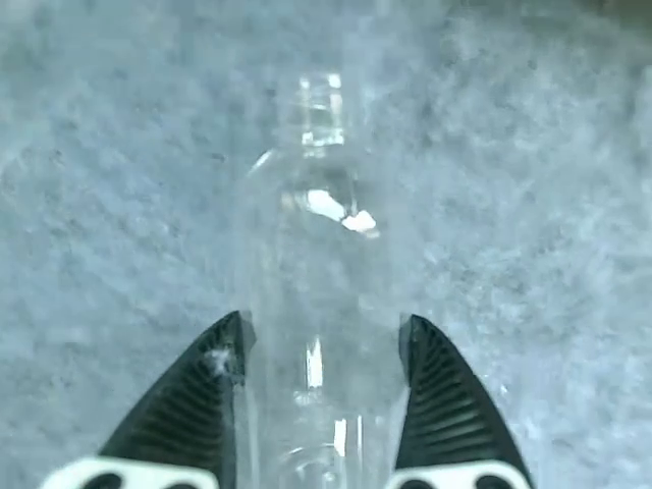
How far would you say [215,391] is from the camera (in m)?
0.10

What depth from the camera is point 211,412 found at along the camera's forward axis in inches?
3.63

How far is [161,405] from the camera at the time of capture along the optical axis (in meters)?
0.09

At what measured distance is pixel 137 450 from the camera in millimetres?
78

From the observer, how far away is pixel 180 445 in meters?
0.08
